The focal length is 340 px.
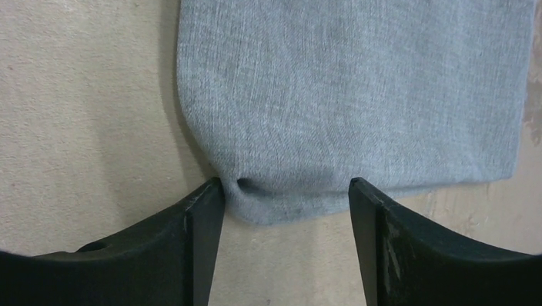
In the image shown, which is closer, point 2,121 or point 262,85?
point 2,121

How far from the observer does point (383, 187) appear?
0.194 metres

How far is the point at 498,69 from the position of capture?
236 millimetres

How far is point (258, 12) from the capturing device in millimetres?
149

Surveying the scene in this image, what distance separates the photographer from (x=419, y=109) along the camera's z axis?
8.11 inches

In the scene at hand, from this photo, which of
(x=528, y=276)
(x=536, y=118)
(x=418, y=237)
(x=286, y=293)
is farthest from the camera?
(x=536, y=118)

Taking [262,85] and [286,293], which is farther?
[286,293]

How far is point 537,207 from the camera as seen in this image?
313mm

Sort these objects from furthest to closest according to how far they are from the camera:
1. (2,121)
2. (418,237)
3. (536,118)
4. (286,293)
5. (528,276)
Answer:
(536,118) > (286,293) > (2,121) > (418,237) > (528,276)

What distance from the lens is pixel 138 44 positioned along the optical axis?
0.134 metres

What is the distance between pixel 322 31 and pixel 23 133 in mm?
133

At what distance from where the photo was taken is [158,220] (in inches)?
3.79

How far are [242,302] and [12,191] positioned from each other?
10.9 centimetres

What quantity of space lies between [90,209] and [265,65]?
0.306ft

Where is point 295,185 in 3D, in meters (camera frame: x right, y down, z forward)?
(0.012, 0.016, 0.165)

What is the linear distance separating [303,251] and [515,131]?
202 mm

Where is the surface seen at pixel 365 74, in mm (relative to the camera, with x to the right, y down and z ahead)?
(52, -43, 180)

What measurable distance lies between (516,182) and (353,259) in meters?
0.193

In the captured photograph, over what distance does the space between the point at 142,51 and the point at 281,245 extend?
0.372 feet

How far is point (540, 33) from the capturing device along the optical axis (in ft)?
0.918

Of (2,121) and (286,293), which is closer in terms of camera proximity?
(2,121)

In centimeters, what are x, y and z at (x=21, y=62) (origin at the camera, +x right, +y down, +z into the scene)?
(-8.6, -3.1, 11.8)

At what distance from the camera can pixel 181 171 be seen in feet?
0.483
